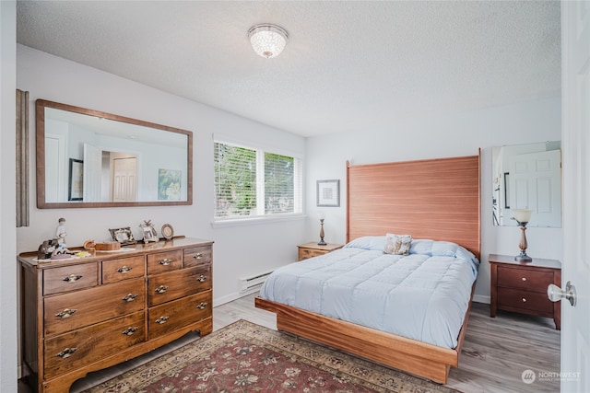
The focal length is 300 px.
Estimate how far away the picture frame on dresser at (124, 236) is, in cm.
269.1
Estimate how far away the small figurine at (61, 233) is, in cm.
229.6
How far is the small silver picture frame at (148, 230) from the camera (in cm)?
285.5
